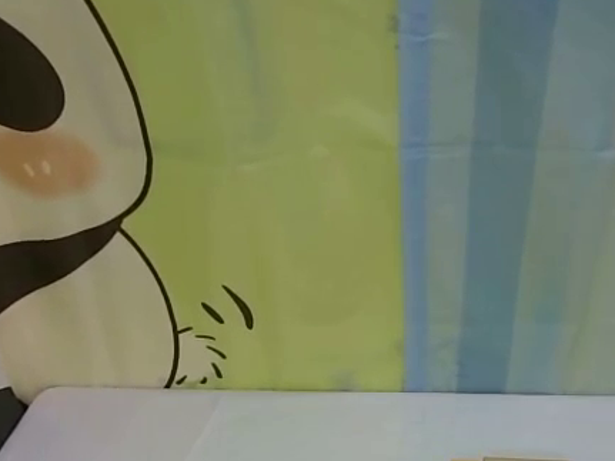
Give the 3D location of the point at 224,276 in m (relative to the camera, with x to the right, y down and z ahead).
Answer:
(-0.083, 0.054, 0.688)

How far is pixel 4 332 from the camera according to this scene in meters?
0.78

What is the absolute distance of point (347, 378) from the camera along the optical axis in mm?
748

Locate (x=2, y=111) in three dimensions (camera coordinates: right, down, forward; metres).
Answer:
(-0.265, -0.110, 0.645)

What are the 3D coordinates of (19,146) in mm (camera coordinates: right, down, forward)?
(-257, -78, 655)

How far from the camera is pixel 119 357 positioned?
77.8cm

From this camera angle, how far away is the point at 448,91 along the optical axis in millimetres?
562

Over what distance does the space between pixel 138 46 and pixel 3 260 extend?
0.30 m

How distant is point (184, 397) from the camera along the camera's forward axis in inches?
30.63

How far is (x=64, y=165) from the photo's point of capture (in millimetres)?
655

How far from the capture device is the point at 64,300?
2.450 ft

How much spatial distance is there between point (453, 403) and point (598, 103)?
1.259 feet

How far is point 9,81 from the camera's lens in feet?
2.05

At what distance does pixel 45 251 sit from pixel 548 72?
514 mm

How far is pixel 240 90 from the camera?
22.93 inches

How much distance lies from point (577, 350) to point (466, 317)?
0.438 feet

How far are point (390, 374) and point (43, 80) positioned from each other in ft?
1.50
